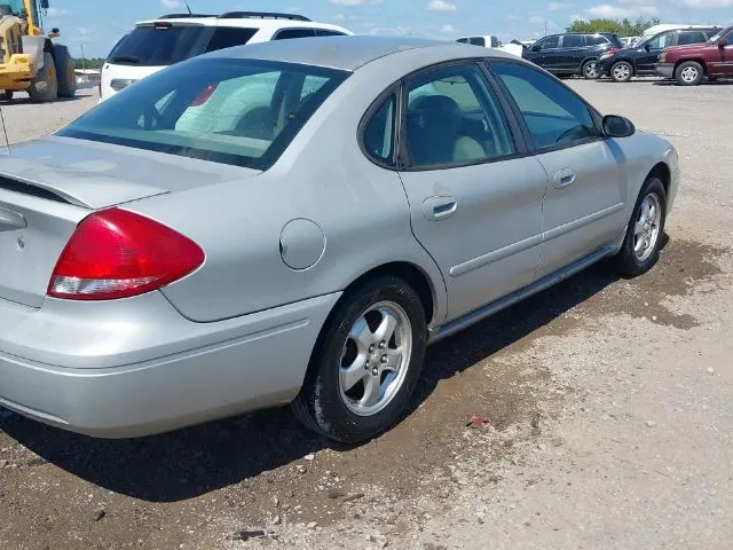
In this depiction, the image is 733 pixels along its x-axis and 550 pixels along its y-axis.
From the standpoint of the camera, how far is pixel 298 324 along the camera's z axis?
2707 mm

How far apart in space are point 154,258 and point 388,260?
1002 mm

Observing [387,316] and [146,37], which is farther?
[146,37]

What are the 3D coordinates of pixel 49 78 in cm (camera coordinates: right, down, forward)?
(-877, -544, 2069)

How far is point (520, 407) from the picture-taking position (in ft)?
11.6

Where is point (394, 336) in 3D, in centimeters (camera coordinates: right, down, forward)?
(12, 26, 327)

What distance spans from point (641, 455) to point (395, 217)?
1.37 meters

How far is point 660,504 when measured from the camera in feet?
9.40

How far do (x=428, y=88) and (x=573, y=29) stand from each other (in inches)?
2776

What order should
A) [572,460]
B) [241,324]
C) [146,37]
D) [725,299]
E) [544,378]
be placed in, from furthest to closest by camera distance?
[146,37], [725,299], [544,378], [572,460], [241,324]

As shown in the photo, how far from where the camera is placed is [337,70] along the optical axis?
128 inches

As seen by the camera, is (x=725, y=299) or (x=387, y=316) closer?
(x=387, y=316)

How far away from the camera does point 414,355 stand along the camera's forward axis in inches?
132

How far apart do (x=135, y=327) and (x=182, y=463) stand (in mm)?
931

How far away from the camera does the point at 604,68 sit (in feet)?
92.6

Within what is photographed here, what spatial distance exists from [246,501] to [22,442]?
3.45 ft

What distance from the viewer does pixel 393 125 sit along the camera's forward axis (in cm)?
322

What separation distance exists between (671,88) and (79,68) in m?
35.1

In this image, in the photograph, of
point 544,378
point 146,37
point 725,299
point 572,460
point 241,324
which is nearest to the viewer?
point 241,324

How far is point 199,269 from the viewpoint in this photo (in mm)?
2406

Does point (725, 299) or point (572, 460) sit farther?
point (725, 299)

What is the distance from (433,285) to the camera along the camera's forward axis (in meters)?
3.34

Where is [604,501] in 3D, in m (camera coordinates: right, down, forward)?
(0.86, 0.82, 2.88)
